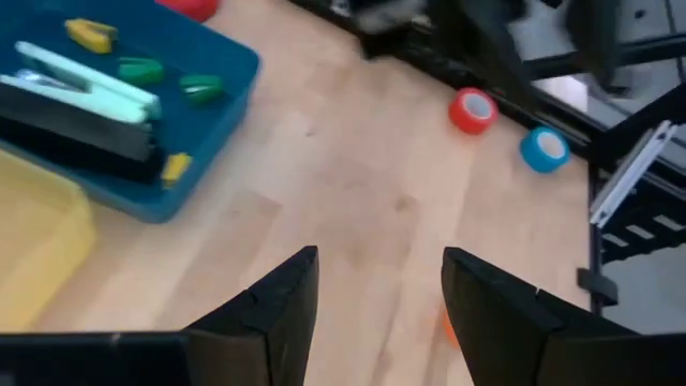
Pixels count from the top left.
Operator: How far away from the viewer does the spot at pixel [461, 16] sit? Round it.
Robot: 18cm
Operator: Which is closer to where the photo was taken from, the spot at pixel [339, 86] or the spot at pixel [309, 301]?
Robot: The spot at pixel [309, 301]
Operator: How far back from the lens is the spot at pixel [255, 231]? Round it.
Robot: 33cm
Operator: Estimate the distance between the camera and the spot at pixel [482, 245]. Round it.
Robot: 40cm
